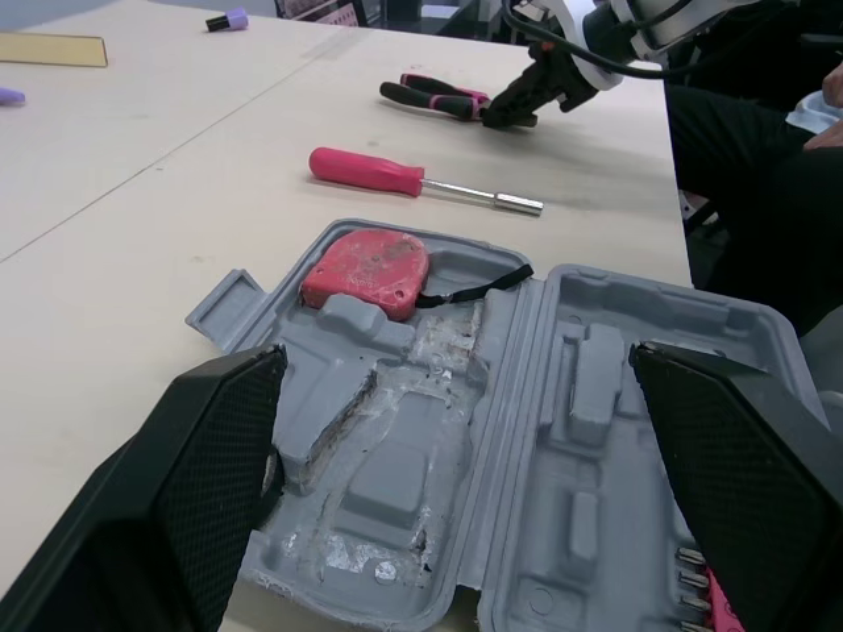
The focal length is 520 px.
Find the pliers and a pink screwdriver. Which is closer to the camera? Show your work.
Pliers: at (426, 92), depth: about 49.7 cm
Pink screwdriver: at (335, 165), depth: about 37.9 cm
Depths: 37.9 < 49.7
Closer: pink screwdriver
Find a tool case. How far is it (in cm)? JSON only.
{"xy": [469, 444], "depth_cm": 20.6}
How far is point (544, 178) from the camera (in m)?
0.407
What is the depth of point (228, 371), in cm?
7.7
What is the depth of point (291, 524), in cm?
18.3
